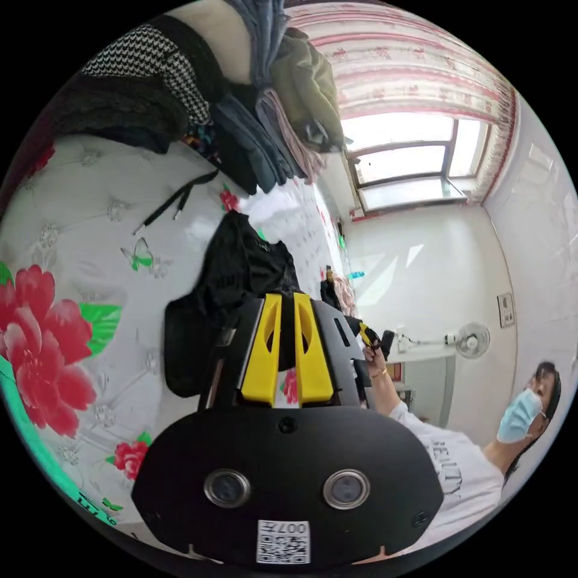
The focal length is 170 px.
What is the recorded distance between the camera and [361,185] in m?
1.860

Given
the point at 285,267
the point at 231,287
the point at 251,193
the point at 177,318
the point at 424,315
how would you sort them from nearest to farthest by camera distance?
the point at 177,318 < the point at 231,287 < the point at 251,193 < the point at 285,267 < the point at 424,315

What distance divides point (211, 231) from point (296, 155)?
27.4cm

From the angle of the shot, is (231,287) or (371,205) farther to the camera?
(371,205)

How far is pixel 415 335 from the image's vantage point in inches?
66.17

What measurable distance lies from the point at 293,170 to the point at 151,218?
0.366m

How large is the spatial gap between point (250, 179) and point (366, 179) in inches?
84.79

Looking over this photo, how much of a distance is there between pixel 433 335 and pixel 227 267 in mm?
2297

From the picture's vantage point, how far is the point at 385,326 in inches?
74.62

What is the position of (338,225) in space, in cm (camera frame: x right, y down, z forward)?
(66.6, -94.4, 219.6)

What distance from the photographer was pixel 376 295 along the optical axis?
2.003 meters

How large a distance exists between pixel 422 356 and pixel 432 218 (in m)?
1.804

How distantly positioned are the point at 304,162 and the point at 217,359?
469 millimetres

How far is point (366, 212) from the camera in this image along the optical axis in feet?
5.691

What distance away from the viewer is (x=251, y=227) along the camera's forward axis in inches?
16.62

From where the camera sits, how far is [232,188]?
1.220ft

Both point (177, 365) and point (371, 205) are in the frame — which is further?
point (371, 205)

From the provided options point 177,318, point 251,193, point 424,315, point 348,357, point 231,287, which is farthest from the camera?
point 424,315

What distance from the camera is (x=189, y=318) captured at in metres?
0.228

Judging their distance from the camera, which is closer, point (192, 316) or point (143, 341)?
point (143, 341)

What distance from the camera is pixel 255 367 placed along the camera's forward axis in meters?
0.070

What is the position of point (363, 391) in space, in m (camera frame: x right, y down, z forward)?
(0.032, 0.042, 0.061)

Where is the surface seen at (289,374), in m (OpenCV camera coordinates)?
(-0.001, 0.247, 0.479)
